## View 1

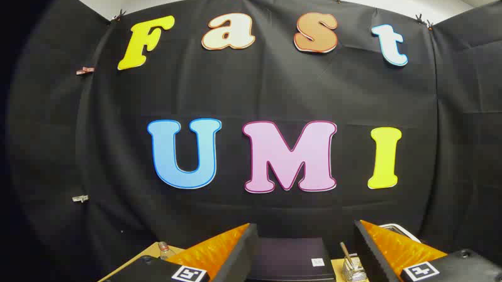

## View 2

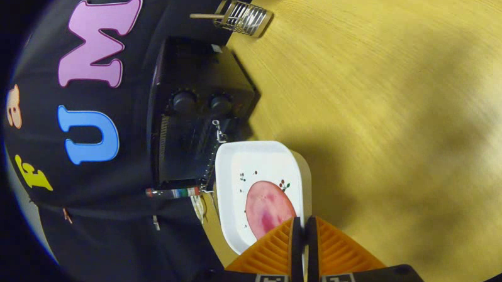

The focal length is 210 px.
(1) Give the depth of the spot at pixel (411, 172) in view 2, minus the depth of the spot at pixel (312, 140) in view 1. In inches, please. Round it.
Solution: -24
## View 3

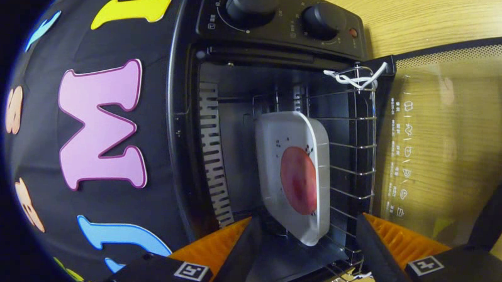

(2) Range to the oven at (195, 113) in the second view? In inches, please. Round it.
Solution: 14
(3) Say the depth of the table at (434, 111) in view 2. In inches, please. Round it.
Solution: 5
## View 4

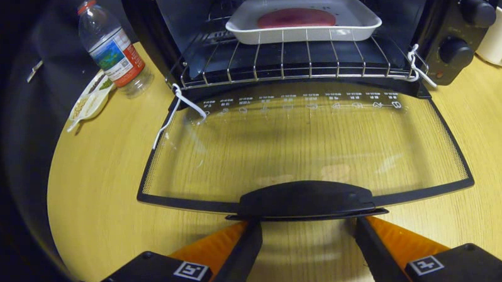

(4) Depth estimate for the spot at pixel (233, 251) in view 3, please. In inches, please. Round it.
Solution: 4
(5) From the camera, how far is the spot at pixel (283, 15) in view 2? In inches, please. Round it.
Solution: 12
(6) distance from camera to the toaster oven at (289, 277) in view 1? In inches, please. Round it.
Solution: 15
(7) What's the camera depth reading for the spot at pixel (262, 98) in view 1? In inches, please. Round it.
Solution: 31
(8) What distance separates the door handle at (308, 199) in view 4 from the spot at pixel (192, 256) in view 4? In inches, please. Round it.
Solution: 3
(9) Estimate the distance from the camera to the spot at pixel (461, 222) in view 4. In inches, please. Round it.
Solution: 4
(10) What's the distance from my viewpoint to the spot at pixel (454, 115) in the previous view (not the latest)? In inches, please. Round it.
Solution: 4
